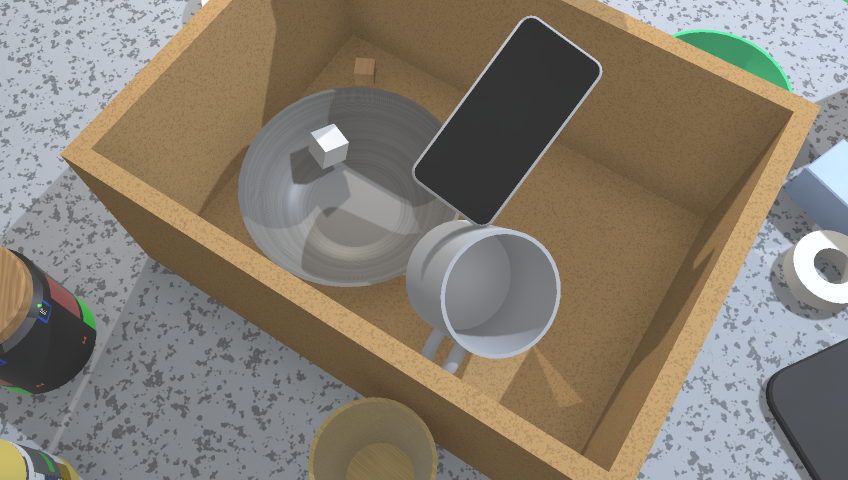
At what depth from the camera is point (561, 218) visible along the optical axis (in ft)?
2.111

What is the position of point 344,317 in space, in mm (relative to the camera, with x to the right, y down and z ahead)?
(-46, 45, 431)

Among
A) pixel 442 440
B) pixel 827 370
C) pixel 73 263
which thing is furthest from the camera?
pixel 73 263

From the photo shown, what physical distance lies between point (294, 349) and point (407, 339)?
0.297 ft

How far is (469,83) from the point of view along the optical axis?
2.225 ft

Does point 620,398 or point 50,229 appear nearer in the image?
point 620,398

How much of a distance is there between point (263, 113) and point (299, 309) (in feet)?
0.870

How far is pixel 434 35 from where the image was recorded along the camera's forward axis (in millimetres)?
649

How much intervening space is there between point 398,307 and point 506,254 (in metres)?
0.100

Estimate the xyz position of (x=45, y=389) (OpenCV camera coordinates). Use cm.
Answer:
(-29.2, 11.5, 57.1)

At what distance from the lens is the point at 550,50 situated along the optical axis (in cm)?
50.7

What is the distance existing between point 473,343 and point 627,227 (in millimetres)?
194

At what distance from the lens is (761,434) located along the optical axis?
572 mm

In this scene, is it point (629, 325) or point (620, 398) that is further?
point (629, 325)

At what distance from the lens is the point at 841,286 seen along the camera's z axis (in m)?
0.602

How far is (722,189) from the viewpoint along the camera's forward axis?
0.597 meters

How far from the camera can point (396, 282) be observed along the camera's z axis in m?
0.619
